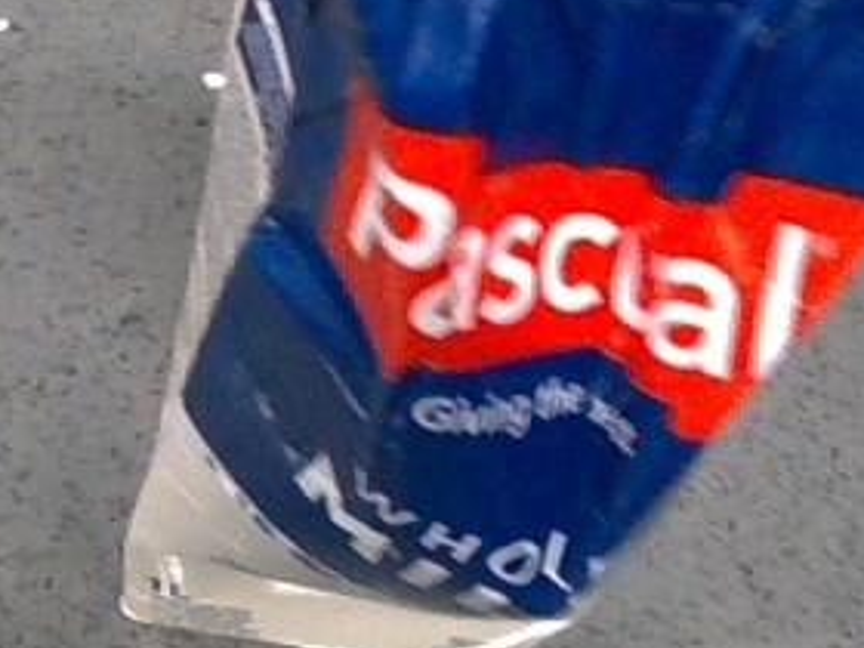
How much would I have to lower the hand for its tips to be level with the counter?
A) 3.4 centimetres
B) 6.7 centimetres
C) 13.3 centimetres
C)
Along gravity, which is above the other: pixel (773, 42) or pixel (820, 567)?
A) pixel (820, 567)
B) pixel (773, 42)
B)
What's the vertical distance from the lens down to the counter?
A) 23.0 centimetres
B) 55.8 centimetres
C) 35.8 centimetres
A)
